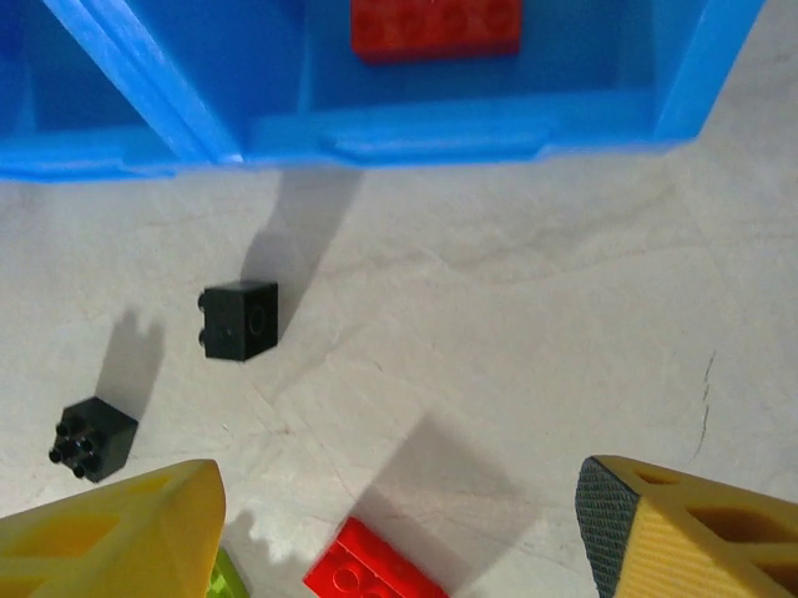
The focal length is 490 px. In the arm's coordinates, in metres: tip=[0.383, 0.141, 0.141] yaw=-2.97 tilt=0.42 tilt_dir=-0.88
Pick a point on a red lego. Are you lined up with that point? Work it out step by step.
Red lego: at (392, 30)
Spot straight below the gripper: (462, 353)
Error right in the picture ~ -0.024 m
Error up in the picture ~ 0.129 m
Picture right, in the arm's axes = (cos(yaw), sin(yaw)) = (cos(-2.97), sin(-2.97)) = (-0.985, -0.171)
Picture up, in the arm's axes = (-sin(yaw), cos(yaw)) = (0.171, -0.985)
Move = error right * picture right + error up * picture up = -0.024 * (-0.985, -0.171) + 0.129 * (0.171, -0.985) = (0.046, -0.123) m
Goal = tip + move = (0.383, 0.141) + (0.046, -0.123) = (0.429, 0.018) m
Length of the move = sqrt(0.046**2 + (-0.123)**2) = 0.131 m
Lined up (within 0.02 m)? 0.131 >= 0.02, so no
